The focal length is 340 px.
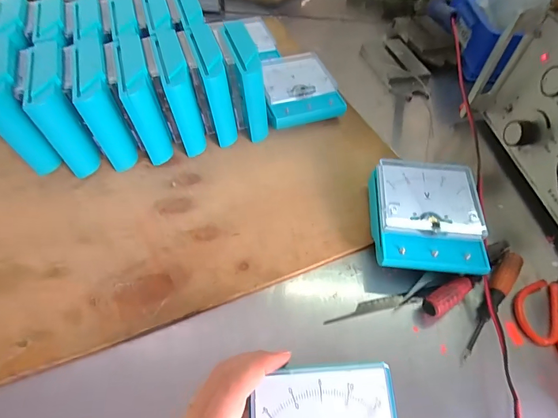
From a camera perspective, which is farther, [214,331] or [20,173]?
[20,173]

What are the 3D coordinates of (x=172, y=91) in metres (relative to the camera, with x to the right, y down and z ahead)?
(-0.110, -0.121, 0.356)

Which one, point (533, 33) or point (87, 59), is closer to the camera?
point (87, 59)

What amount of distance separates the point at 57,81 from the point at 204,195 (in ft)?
0.595

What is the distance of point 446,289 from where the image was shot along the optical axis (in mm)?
315

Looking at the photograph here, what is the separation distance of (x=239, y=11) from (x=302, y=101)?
364 millimetres

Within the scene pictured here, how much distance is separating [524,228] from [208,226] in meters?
0.384

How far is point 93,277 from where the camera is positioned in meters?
0.319

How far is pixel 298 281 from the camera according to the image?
1.087 feet

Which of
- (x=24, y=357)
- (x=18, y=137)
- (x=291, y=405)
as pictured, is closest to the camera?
(x=291, y=405)

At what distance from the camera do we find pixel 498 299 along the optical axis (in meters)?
0.325

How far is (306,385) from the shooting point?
0.238 meters

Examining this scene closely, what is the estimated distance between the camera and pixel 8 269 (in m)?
0.317

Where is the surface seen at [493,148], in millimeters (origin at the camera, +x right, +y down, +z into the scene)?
(298, -84, 478)

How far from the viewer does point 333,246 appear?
1.159ft

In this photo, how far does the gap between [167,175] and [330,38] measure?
43.8cm

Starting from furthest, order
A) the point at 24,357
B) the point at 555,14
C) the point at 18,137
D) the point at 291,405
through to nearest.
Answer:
the point at 555,14
the point at 18,137
the point at 24,357
the point at 291,405

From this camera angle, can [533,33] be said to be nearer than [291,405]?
No

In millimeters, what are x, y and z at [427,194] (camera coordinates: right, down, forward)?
(151, -14, 350)

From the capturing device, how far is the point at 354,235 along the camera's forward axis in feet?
1.184

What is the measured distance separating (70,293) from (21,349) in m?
0.052

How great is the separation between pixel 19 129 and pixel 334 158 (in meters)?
0.335

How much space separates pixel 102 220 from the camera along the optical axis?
0.357 metres
